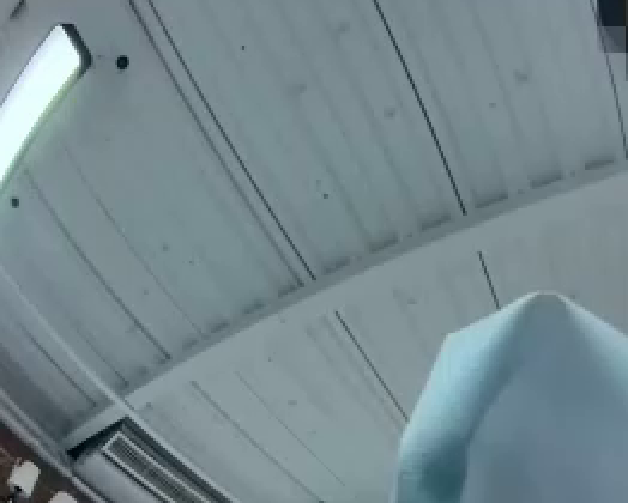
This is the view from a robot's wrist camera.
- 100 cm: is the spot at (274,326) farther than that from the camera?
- Yep
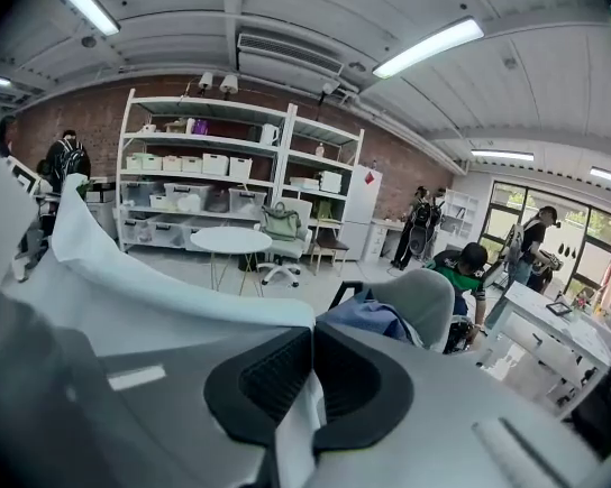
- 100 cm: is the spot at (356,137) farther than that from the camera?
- Yep
